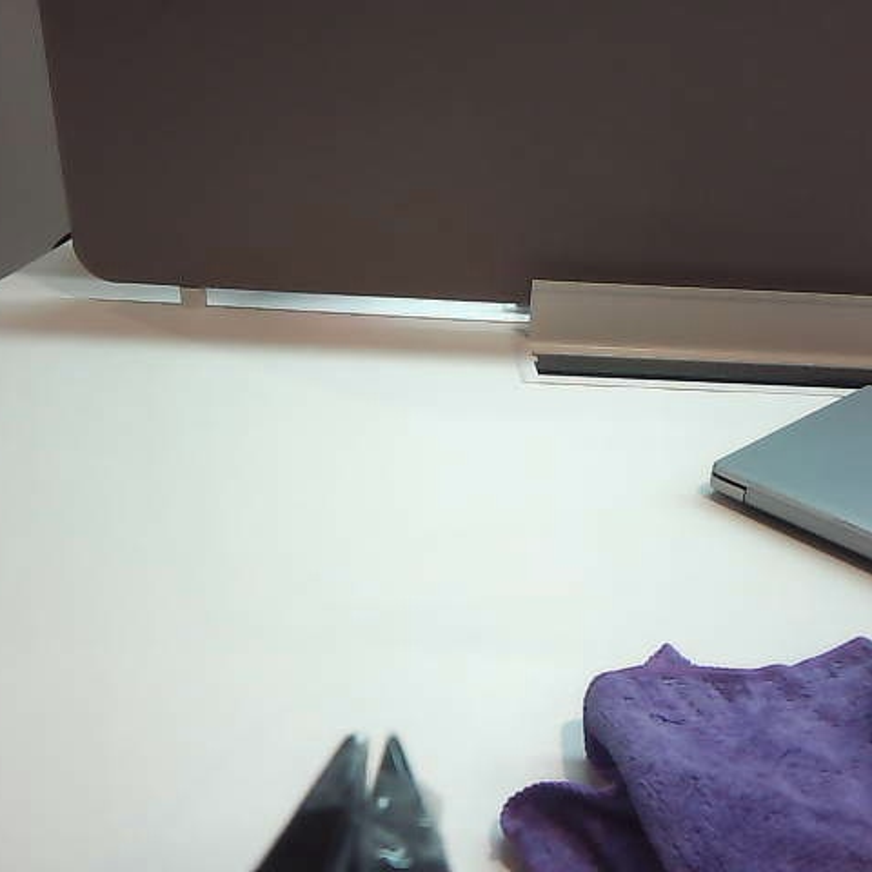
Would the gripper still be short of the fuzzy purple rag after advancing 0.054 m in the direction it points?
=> Yes
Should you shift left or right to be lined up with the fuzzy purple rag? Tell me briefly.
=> From the hand's current position, the fuzzy purple rag is to the right.
